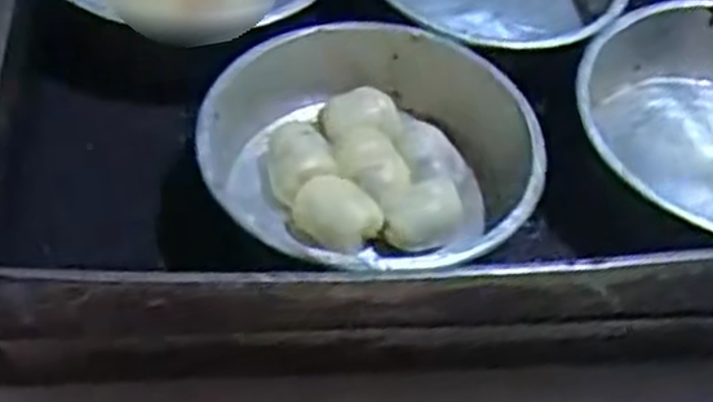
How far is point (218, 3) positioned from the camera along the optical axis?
0.585 meters

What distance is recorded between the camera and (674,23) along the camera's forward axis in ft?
1.737

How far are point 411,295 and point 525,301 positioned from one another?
0.055 m

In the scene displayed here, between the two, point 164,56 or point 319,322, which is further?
point 164,56

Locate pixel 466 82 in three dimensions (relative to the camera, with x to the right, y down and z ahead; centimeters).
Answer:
(5.8, -6.2, 49.5)

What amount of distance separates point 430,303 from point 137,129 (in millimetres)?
180

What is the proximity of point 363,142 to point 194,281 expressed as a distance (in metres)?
0.126

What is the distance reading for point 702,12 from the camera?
52.3 cm

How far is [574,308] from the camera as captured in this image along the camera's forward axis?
43.1 cm

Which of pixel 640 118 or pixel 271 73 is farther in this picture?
pixel 640 118

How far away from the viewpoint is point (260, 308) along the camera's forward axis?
15.68 inches

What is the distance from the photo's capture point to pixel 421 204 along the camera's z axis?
446mm

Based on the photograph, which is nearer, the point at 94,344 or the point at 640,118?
the point at 94,344

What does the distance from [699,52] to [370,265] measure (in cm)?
26.6

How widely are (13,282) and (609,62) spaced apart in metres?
0.345

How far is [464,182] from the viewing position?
18.33 inches

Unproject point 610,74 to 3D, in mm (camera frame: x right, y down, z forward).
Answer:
(147, -73, 544)

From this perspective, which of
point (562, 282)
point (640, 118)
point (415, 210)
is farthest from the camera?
point (640, 118)

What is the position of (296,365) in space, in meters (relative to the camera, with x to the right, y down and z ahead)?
(-0.029, 0.078, 0.464)

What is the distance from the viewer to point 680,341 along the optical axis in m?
0.481

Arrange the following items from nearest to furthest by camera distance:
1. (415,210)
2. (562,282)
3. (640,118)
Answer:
(562,282) → (415,210) → (640,118)

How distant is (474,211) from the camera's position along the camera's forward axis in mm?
453

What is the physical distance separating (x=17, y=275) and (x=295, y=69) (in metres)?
0.183
